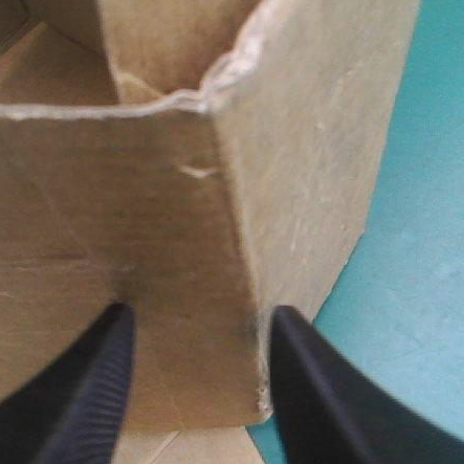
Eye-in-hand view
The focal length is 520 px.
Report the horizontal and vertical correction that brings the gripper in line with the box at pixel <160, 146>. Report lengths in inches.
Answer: Left by 0.3 in and up by 2.1 in.
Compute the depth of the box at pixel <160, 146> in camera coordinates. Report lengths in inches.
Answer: 3.2 in.
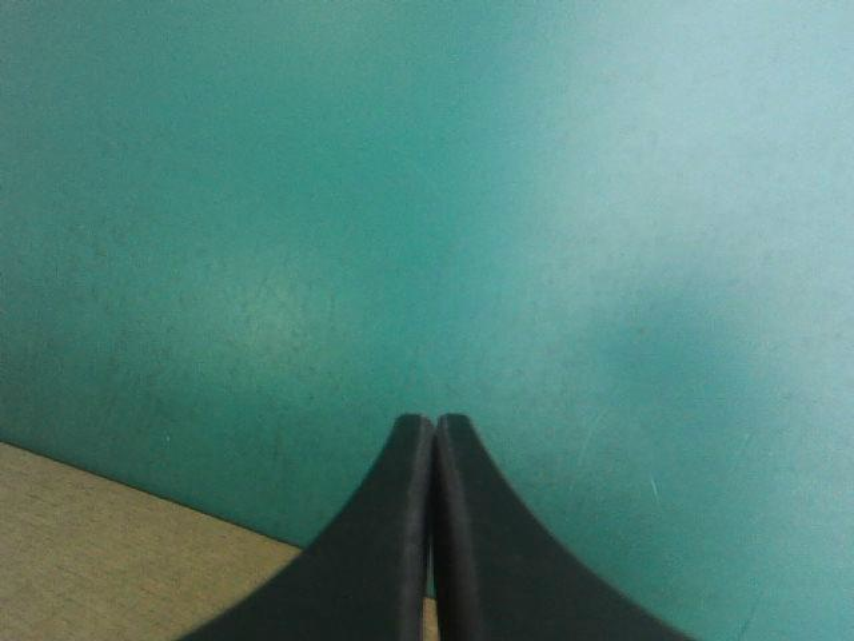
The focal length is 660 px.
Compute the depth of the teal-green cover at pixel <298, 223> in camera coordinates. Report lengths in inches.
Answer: 11.4 in.
